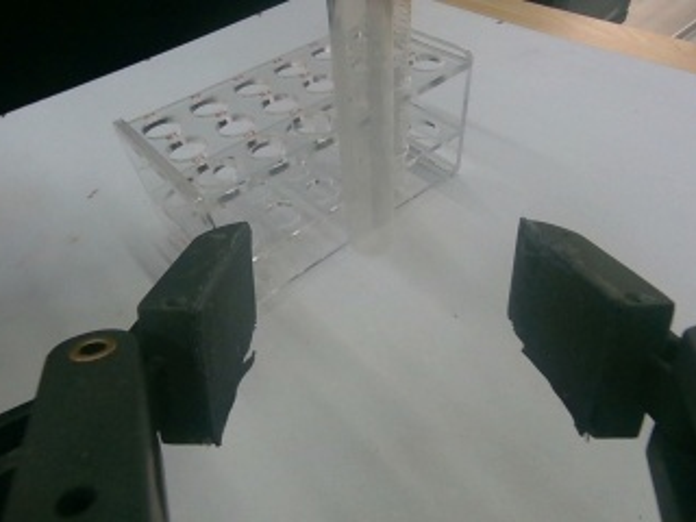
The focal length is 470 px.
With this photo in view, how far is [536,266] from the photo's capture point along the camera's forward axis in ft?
0.307

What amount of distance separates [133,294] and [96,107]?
8.22 inches

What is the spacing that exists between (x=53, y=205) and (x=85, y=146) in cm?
6.2

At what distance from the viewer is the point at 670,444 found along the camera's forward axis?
6.9cm

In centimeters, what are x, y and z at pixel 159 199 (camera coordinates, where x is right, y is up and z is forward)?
(-10.2, 3.4, 25.7)

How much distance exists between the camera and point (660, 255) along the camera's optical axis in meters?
0.229

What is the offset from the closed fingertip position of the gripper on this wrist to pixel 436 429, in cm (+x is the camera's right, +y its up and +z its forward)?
(2.4, -5.8, 6.8)

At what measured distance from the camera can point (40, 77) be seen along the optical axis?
1.600 ft

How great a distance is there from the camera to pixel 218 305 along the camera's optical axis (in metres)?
0.080

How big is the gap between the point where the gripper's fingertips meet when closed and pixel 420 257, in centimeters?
13.0

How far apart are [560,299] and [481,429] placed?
0.110 meters

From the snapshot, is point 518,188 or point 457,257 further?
point 518,188

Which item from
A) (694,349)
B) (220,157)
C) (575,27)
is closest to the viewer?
(694,349)

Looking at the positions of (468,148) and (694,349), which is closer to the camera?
(694,349)

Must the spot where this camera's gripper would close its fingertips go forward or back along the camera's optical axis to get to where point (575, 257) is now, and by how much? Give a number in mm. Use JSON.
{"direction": "back", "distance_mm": 28}

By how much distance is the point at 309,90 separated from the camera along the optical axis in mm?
225

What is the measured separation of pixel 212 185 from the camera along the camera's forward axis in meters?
0.183

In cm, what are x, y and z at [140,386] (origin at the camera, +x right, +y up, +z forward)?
(-2.8, -1.7, 6.3)

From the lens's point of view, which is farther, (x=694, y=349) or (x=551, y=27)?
(x=551, y=27)

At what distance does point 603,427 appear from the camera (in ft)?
0.259

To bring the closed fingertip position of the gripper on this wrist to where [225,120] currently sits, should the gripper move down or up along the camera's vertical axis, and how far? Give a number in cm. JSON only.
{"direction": "up", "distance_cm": 6.9}

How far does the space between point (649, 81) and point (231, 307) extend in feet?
1.212

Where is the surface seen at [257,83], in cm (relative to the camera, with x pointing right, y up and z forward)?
(-4.4, 8.7, 23.2)

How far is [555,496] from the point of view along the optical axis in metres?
0.161

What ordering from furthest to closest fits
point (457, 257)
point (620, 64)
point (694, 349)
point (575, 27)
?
1. point (575, 27)
2. point (620, 64)
3. point (457, 257)
4. point (694, 349)

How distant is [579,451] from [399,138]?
15.7cm

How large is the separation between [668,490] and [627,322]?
0.96 inches
